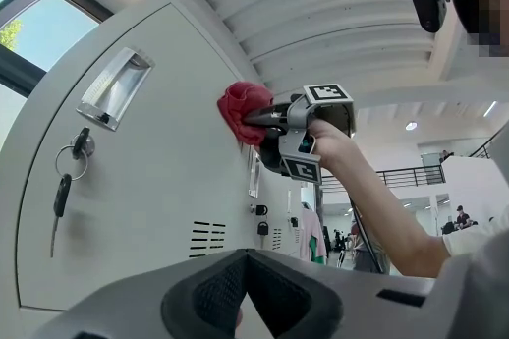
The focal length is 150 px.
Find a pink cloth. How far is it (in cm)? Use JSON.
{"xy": [244, 97], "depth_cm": 23.8}
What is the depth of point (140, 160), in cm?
13.3
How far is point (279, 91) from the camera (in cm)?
149.2
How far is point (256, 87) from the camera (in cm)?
24.2
